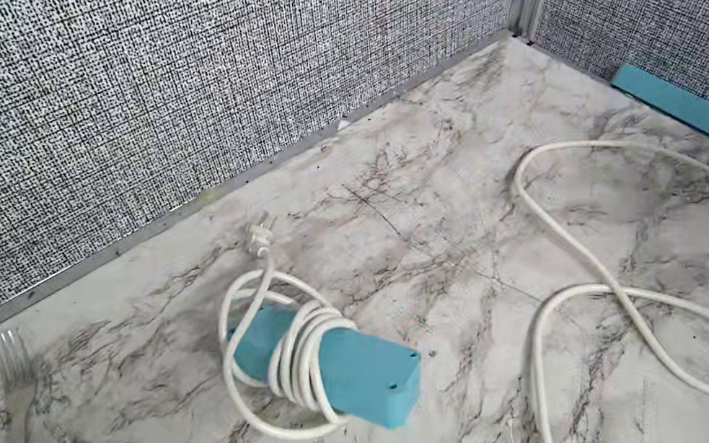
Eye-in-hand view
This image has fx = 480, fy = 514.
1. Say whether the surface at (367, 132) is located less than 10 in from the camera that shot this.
no
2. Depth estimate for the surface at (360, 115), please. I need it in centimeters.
62.9 cm
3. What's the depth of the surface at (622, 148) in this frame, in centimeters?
59.1 cm
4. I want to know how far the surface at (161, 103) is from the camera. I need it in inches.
19.0 in
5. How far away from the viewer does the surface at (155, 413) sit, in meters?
0.394 m
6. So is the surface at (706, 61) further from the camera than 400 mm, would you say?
yes
